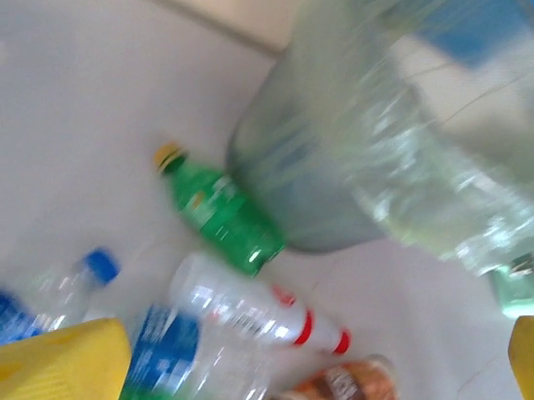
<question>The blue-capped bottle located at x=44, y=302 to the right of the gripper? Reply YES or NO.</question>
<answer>NO</answer>
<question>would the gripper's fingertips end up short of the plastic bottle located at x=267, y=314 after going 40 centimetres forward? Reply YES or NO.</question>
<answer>NO</answer>
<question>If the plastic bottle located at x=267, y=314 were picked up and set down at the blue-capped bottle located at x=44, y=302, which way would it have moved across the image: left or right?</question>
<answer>left</answer>
